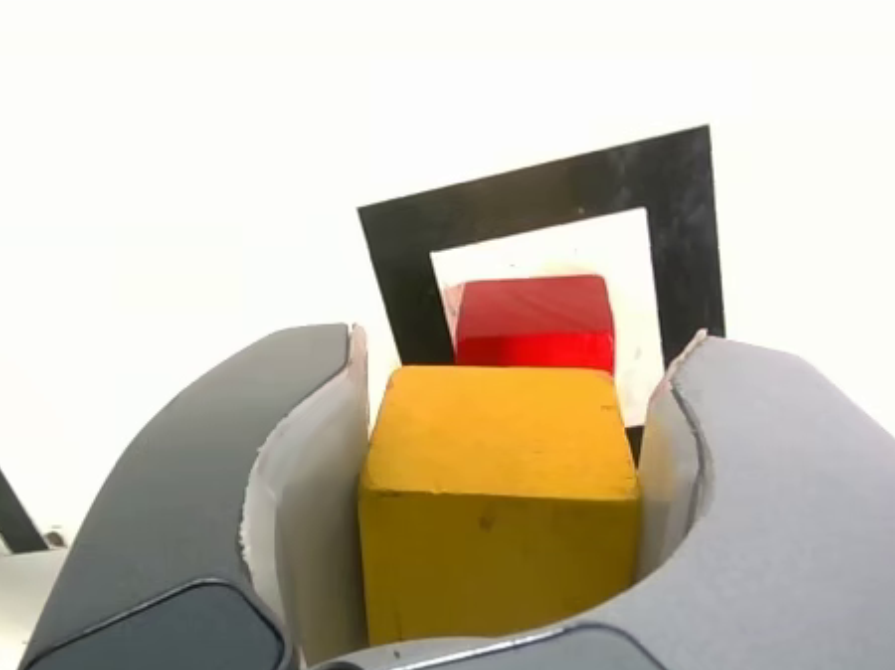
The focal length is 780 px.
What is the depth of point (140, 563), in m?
0.077
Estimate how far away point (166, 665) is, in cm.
6.8
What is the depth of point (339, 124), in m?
0.217
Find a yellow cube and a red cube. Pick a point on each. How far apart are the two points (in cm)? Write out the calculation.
Yellow cube: at (500, 525), depth ~ 10.5 cm
Red cube: at (549, 321), depth ~ 20.0 cm
Offset in the image plane ~ 4.8 cm
Depth offset = 20.0 - 10.5 = 9.5 cm
Straight-line distance = sqrt(offset in the image plane**2 + depth offset**2) = sqrt(4.8**2 + 9.5**2) = 10.6 cm
